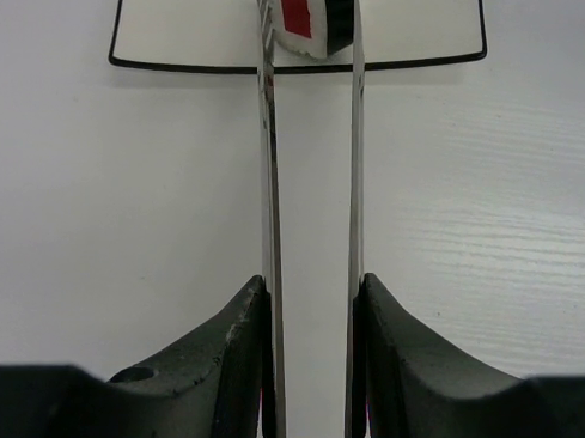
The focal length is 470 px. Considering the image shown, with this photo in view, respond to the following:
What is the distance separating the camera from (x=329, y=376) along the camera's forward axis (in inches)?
9.94

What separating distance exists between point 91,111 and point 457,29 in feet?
0.757

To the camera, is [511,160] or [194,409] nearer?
[194,409]

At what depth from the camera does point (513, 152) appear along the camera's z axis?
262 millimetres

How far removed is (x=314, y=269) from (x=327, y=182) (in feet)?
0.167

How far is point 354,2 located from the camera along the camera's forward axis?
0.803ft

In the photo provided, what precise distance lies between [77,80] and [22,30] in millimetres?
56

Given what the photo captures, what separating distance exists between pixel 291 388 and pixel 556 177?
0.621 ft

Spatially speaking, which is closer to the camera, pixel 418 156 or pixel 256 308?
pixel 256 308

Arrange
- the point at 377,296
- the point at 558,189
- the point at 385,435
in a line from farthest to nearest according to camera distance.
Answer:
the point at 558,189 → the point at 377,296 → the point at 385,435

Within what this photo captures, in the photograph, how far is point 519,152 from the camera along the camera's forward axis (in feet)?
0.858

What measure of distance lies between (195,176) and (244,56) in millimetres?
79

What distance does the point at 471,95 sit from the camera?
271 millimetres

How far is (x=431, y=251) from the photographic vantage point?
0.846 feet

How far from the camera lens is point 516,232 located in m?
0.254

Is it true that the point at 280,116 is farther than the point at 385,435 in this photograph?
Yes

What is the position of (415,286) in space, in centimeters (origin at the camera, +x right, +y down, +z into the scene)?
(6.8, 3.7, 25.5)

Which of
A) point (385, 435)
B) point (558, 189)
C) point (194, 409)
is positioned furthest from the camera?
point (558, 189)

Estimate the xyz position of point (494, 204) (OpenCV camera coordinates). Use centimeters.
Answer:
(11.4, -0.8, 25.8)

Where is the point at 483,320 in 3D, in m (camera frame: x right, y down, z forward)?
(0.104, 0.055, 0.248)

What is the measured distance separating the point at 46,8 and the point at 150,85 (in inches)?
3.72

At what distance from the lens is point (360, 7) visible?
0.285 metres

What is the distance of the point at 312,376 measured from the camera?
25.4cm
